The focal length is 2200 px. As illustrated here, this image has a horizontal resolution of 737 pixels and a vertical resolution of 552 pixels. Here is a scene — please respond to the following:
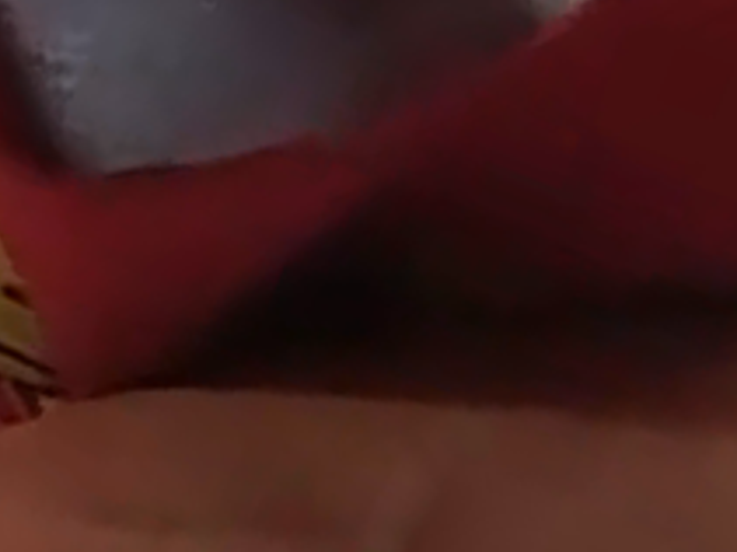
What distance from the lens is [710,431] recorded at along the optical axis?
19.9 cm

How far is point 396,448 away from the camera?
0.198 metres

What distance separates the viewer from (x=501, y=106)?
18.2 centimetres

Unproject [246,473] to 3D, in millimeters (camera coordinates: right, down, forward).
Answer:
(-11, 18, 197)

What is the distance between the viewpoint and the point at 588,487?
7.69 inches

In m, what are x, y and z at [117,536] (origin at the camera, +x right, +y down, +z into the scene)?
(-0.022, 0.023, 0.192)

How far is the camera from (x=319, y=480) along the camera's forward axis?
0.643 feet

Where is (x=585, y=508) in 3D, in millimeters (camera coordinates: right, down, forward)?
(19, 20, 194)

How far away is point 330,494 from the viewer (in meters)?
0.195

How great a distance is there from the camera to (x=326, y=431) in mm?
201

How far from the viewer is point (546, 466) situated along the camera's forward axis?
196mm

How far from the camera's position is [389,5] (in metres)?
0.193
